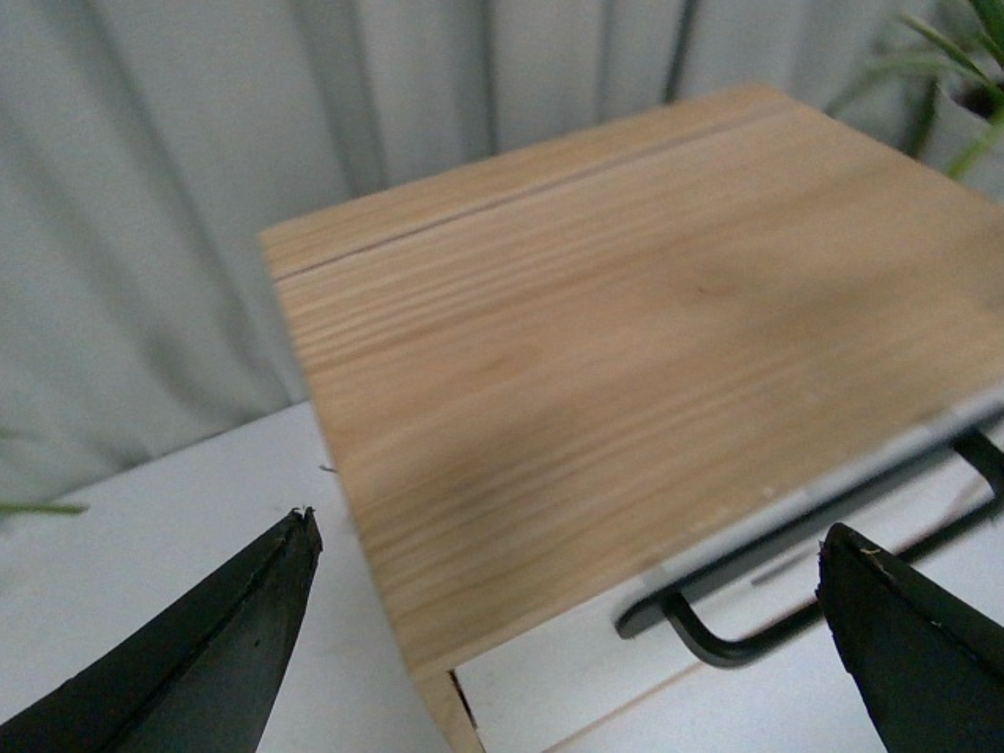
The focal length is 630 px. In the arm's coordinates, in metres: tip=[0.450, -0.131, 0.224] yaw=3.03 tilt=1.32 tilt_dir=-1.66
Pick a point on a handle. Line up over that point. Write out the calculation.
Handle: pixel (727, 654)
Spot straight below the gripper: (561, 718)
Gap right in the image ≈ 0.061 m
Gap up in the image ≈ 0.035 m
Image right, in the arm's axes = (cos(yaw), sin(yaw)) = (cos(3.03), sin(3.03)) = (-0.994, 0.111)
Image up, in the arm's axes = (-sin(yaw), cos(yaw)) = (-0.111, -0.994)
Move = gap right * image right + gap up * image up = 0.061 * (-0.994, 0.111) + 0.035 * (-0.111, -0.994) = (-0.065, -0.028) m
Target = tip + move = (0.450, -0.131) + (-0.065, -0.028) = (0.385, -0.159) m
Distance to move = sqrt((-0.065)^2 + (-0.028)^2) = 0.071 m
Lined up before moving (within 0.02 m)? 0.071 >= 0.02, so no
